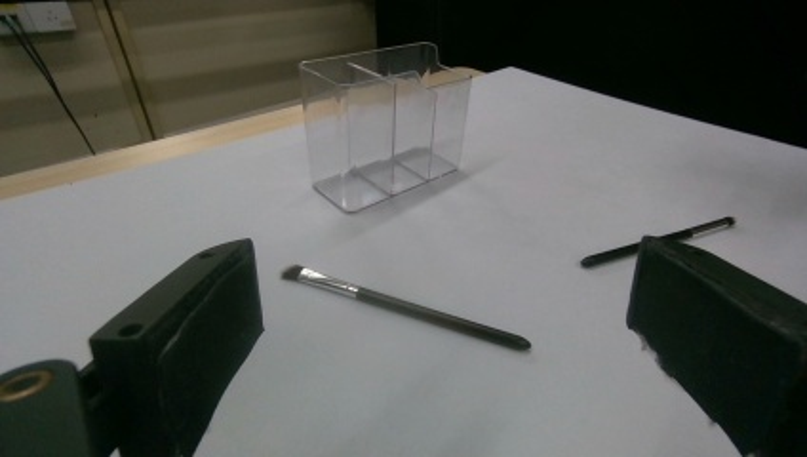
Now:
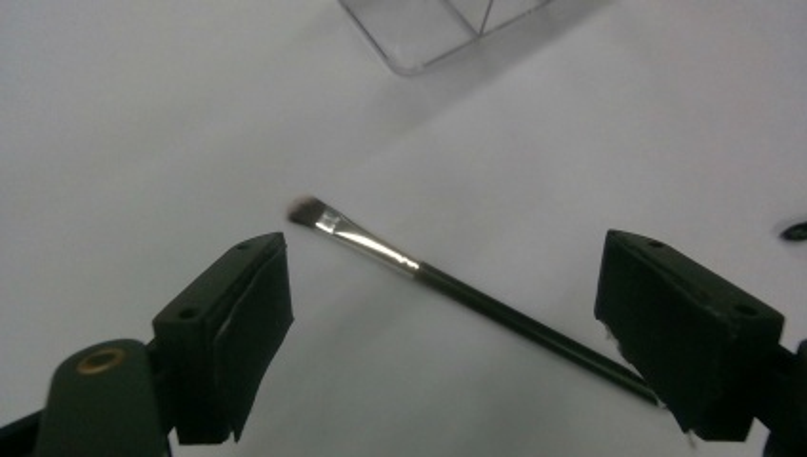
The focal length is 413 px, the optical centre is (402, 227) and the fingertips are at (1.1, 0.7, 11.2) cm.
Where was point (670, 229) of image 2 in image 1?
[515, 271]
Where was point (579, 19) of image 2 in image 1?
[449, 187]
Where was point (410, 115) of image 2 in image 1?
[353, 230]
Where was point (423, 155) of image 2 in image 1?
[361, 246]
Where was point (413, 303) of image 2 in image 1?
[357, 310]
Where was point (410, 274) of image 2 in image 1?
[353, 294]
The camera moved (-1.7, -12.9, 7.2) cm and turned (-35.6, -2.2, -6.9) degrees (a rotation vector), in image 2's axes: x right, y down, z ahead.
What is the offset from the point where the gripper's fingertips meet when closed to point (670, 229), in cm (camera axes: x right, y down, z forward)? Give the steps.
In image 1: (515, 271)
Lens distortion: small
Without the rotation = (515, 271) rotated by (35.6, 2.2, 6.9) degrees = (559, 11)
Shift in y = 11 - 229 = -218 px
Pixels from centre = 11 - 227 = -216 px
Depth = (focal length * move down - pixels from centre * move ahead) / shift = (413 * (-12.9) - (-216) * 7.2) / (-218) = (-5327.7 - (-1555.2)) / (-218) = -3772.5 / (-218) = 17.3 cm
Right of the camera = (x - centre x) * depth / focal length = (670 - 402) * 17.3 / 413 = 11.2 cm
Down from the camera = (y - centre y) * depth / focal length = (229 - 227) * 17.3 / 413 = 0.1 cm
Offset = (right, down, depth) - fingertips = (11.2, 0.1, 17.3) - (1.1, 0.7, 11.2) = (10.1, -0.6, 6.1) cm
Between the fingers? no
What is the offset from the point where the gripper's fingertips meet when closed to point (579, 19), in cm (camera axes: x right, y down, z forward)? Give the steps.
In image 1: (449, 187)
Lens distortion: small
Without the rotation = (449, 187) rotated by (35.6, 2.2, 6.9) degrees = (508, -124)
Shift in y = -124 - 19 = -143 px
Pixels from centre = -124 - 227 = -351 px
Depth = (focal length * move down - pixels from centre * move ahead) / shift = (413 * (-12.9) - (-351) * 7.2) / (-143) = (-5327.7 - (-2527.2)) / (-143) = -2800.5 / (-143) = 19.6 cm
Right of the camera ≈ 8.5 cm
Down from the camera ≈ -10.0 cm
Offset = (right, down, depth) - fingertips = (8.5, -10.0, 19.6) - (1.1, 0.7, 11.2) = (7.4, -10.7, 8.4) cm
Between the fingers? no
